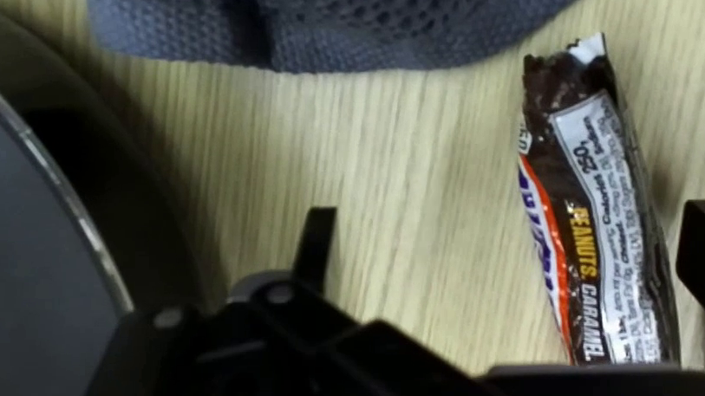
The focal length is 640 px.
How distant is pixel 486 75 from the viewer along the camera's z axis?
182 millimetres

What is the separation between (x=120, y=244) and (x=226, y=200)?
0.186ft

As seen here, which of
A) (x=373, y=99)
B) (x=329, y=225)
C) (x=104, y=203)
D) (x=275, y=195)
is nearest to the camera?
(x=329, y=225)

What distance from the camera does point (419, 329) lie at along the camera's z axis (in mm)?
213

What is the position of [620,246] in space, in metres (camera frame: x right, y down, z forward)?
(0.068, 0.012, 0.157)

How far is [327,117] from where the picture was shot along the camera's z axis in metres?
0.202

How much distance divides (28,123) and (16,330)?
0.455 ft

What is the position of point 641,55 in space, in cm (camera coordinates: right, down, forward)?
(7.9, -3.9, 16.7)

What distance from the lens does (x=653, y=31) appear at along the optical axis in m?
0.165

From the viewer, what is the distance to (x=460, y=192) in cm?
19.5

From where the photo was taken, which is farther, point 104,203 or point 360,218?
point 360,218

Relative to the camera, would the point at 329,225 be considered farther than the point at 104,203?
No

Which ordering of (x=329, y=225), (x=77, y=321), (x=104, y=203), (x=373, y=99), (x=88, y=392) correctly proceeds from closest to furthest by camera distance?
(x=88, y=392) < (x=329, y=225) < (x=104, y=203) < (x=373, y=99) < (x=77, y=321)

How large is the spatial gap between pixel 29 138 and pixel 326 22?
8.0 cm

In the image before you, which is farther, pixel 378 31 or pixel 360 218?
pixel 360 218

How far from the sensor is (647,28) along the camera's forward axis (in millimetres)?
165

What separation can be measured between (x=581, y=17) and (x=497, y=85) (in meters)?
0.029

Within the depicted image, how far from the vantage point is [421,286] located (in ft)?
0.682

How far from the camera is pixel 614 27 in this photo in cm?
16.8

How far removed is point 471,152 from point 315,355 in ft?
0.356

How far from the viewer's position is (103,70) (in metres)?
0.223

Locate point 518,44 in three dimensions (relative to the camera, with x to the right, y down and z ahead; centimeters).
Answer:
(4.7, -4.4, 17.7)

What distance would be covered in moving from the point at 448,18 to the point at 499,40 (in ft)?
0.053
